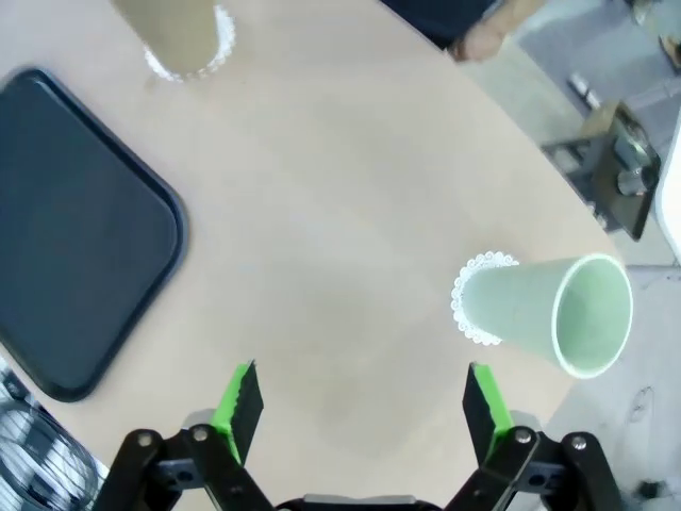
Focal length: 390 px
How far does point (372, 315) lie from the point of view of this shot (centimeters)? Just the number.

36.3

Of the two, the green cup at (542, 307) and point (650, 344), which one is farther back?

point (650, 344)

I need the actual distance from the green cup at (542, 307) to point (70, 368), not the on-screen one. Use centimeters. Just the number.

43.7

